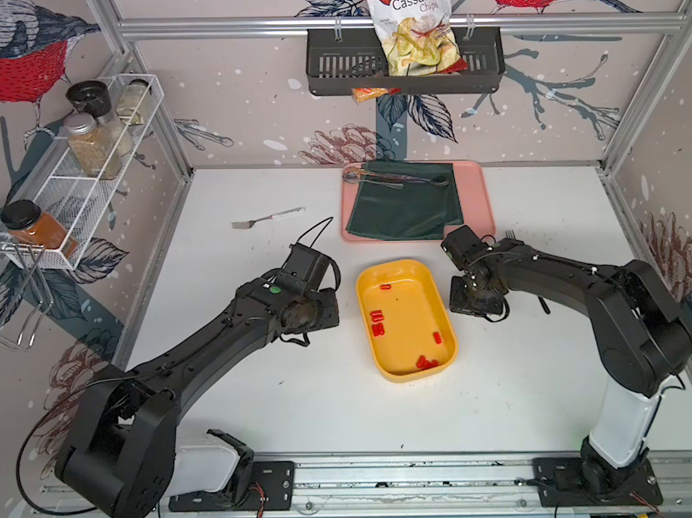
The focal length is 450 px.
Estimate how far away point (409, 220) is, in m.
1.10
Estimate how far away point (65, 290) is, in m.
0.82
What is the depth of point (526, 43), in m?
1.03
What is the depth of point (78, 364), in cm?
84.7
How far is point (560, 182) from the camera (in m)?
1.21
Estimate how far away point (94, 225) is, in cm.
72.2
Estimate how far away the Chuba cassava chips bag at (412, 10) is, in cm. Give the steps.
Physical size: about 16.0 cm
Edge pixels: (373, 19), (451, 2)
Size in pixels = sqrt((451 - 373)^2 + (19 - 2)^2) = 80 px
Depth = focal length * physical size / size in pixels = 450 * 16.0 / 80 = 90.0 cm
